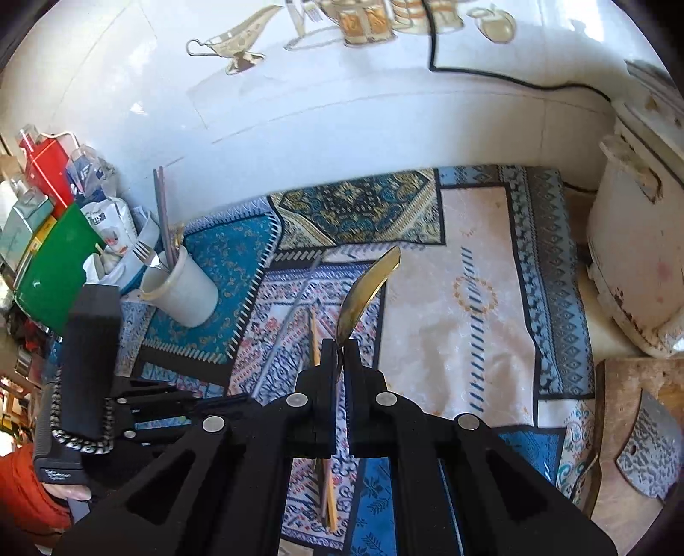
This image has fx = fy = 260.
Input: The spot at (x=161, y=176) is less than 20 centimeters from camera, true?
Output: No
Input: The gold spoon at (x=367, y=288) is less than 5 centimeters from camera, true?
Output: No
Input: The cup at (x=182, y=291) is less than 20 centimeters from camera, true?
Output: No
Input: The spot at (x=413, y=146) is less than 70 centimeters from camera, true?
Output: Yes
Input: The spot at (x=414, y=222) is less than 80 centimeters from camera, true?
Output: Yes
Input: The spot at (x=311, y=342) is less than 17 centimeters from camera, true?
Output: No
